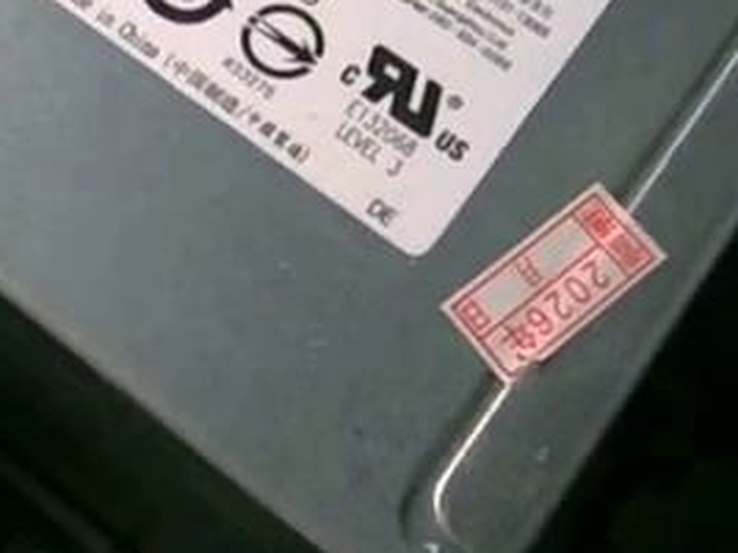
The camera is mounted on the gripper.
Query: distance from camera to pixel [247, 214]? Tell me briefly.
Result: I'd say 2.9 inches.
Query: distance from pixel [661, 432] to pixel [512, 360]? Tell me briefly.
Result: That's roughly 6.9 inches.
Query: what is distance of pixel [316, 120] to the camera
Tell me briefly.
Result: About 3.0 inches.
